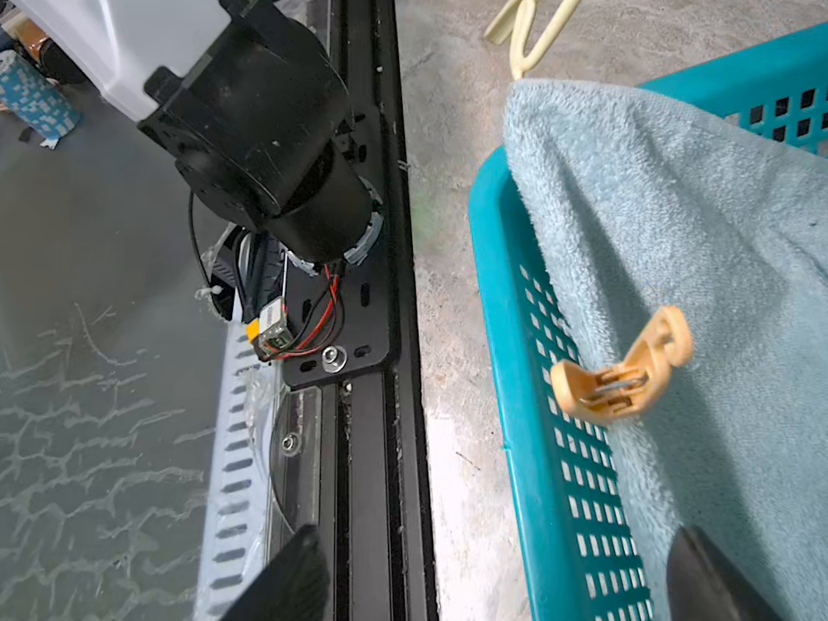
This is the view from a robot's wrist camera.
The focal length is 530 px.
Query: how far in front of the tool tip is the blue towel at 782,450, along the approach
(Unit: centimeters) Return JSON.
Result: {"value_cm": 10.1}
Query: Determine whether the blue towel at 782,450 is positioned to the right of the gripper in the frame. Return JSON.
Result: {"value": true}
